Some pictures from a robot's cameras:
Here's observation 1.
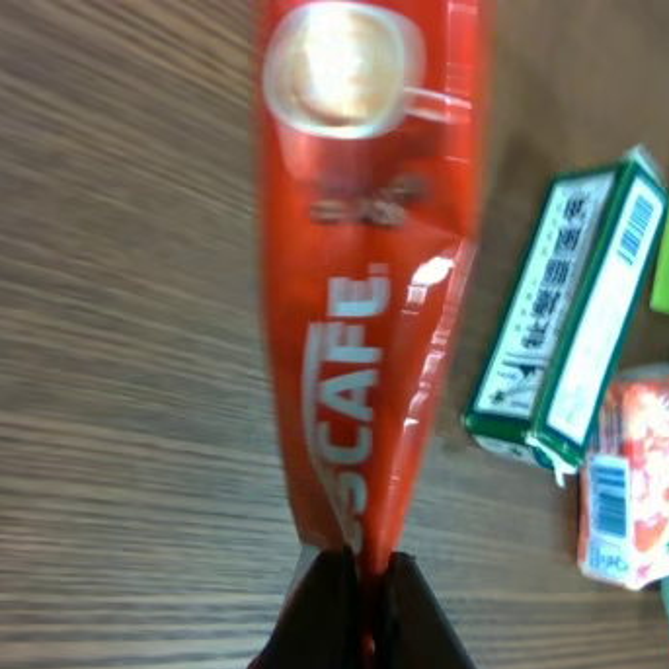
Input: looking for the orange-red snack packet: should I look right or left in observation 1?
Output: Right
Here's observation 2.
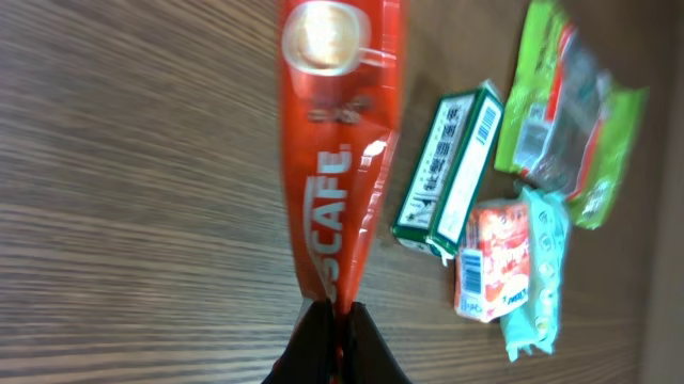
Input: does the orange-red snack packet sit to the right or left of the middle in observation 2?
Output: Right
